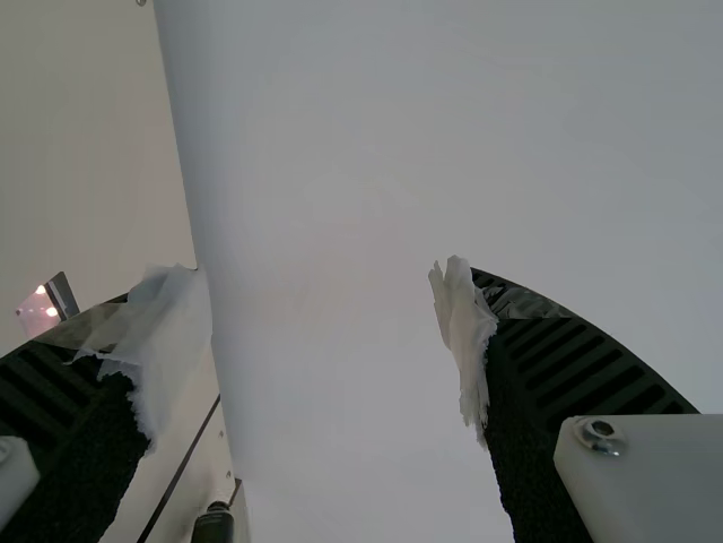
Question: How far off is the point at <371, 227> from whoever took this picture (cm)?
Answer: From the lens, the point at <371, 227> is about 59.5 centimeters away.

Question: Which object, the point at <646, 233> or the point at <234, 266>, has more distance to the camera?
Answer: Between the point at <646, 233> and the point at <234, 266>, the more distant from the lens is the point at <234, 266>.

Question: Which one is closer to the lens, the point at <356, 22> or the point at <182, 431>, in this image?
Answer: Weighing the point at <356, 22> against the point at <182, 431> for camera distance, the nearer is the point at <356, 22>.

